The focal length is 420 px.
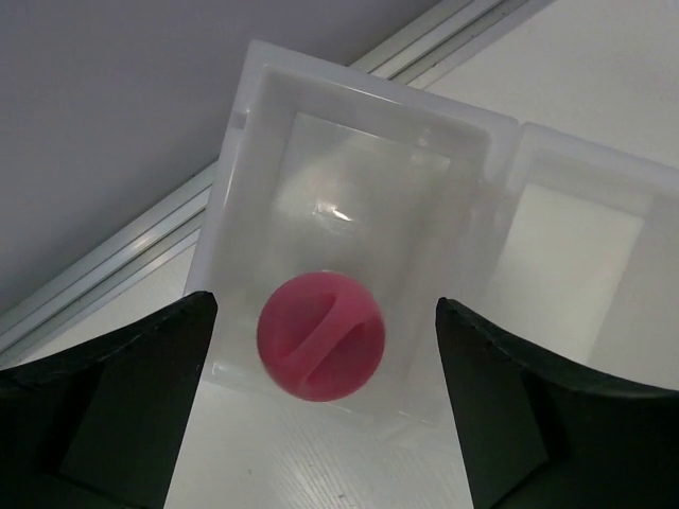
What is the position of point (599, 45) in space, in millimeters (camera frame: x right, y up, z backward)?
(153, 126, -242)

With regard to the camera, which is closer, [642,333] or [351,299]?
[351,299]

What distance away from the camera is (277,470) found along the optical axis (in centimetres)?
28.6

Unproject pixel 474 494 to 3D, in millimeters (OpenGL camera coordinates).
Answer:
(35, -62, -108)

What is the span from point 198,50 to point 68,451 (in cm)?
16.0

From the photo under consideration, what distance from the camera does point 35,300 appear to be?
29.3cm

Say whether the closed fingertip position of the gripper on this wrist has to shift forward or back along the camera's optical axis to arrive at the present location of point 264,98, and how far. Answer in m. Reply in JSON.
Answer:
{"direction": "forward", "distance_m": 0.038}

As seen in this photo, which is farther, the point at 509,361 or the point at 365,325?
the point at 365,325

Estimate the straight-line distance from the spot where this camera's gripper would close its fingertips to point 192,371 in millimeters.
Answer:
48

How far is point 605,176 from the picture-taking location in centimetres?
18.6

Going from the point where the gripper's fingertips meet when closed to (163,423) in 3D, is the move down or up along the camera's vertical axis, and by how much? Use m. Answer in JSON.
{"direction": "down", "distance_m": 0.028}

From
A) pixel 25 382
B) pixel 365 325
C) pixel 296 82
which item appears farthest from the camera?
pixel 296 82

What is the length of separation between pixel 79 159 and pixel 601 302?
297 millimetres

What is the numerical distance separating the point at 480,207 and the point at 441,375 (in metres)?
0.077

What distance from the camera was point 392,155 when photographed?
255mm

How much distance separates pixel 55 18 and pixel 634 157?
22.4 cm

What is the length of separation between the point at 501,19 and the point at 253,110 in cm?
17.0

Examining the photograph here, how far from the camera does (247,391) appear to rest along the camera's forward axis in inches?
11.08

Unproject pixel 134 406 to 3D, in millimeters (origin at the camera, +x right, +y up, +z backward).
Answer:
(-47, -34, -95)

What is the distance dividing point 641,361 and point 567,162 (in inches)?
5.99

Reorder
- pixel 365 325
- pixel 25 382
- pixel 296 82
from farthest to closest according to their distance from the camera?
pixel 296 82
pixel 365 325
pixel 25 382

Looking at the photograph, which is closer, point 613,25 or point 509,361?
point 509,361

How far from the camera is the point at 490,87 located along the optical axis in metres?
0.250

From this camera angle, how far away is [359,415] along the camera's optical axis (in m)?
0.278

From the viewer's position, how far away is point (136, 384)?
96 mm

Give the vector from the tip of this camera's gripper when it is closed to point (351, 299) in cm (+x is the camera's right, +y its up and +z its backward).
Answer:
(1.1, 0.1, -0.9)

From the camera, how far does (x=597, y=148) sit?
0.179 metres
